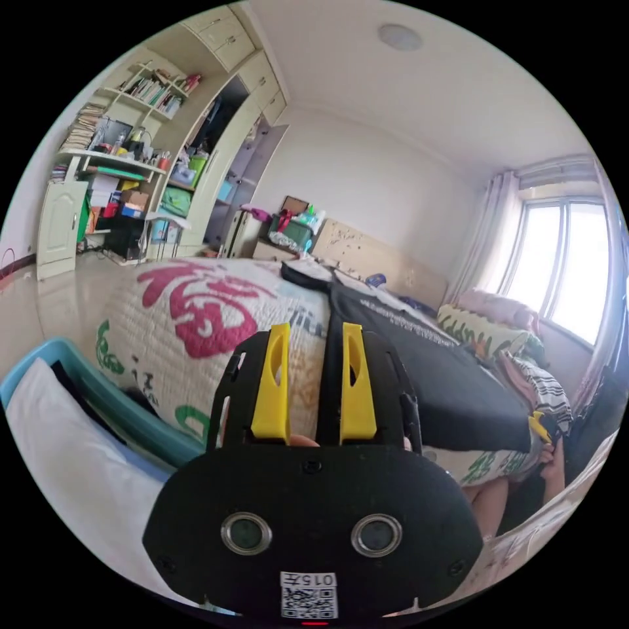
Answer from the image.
measured depth of the spot at x=257, y=192	2.9 metres
measured depth of the spot at x=462, y=195	2.5 metres
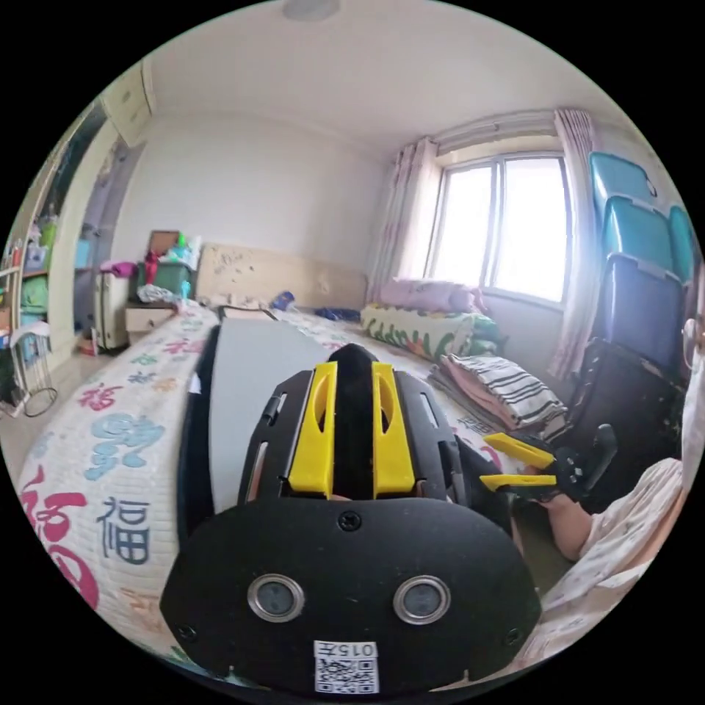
measured depth of the spot at x=345, y=250	3.1 metres
measured depth of the spot at x=392, y=308	1.9 metres
